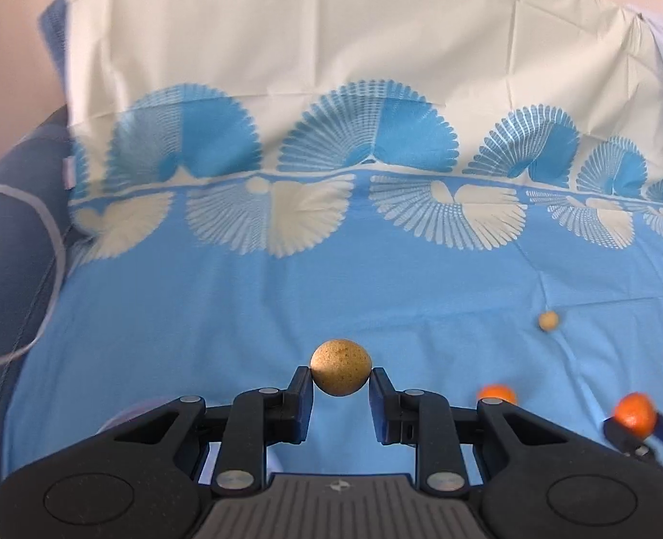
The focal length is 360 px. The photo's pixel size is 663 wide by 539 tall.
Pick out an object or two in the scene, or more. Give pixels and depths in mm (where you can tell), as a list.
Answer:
- blue patterned cloth [256, 314]: 375 mm
- dark blue cushion [10, 255]
- speckled yellow-brown round fruit [340, 364]: 129 mm
- cream backdrop [352, 53]: 443 mm

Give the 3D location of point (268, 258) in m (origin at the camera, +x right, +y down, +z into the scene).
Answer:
(-0.075, -0.014, 0.426)

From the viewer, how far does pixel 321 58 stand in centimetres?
44.3

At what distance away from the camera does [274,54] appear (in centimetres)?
43.4

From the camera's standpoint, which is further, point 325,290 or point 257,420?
point 325,290

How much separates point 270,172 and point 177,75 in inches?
8.21

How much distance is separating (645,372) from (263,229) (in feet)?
1.772

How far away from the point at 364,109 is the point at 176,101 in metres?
0.275

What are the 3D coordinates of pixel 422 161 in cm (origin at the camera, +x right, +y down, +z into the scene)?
(13.2, -15.9, 49.7)

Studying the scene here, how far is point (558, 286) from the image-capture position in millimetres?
414

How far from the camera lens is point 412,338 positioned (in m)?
0.363

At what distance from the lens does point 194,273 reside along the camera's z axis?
414 mm

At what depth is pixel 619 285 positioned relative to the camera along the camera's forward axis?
1.374 feet

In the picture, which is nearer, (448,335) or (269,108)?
(448,335)

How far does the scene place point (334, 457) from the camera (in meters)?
0.272

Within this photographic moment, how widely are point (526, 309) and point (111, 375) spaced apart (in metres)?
0.479

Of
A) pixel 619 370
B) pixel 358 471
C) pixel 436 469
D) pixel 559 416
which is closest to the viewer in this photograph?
pixel 436 469

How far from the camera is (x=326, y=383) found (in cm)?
12.9
